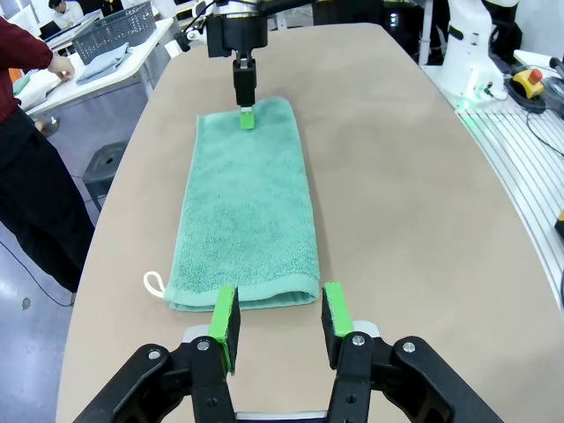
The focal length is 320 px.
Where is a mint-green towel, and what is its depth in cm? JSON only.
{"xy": [248, 207], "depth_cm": 40.7}
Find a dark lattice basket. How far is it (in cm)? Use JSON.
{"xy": [115, 30], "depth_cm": 89.5}
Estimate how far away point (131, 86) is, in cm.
276.5
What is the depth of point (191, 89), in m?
0.640
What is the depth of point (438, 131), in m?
0.457
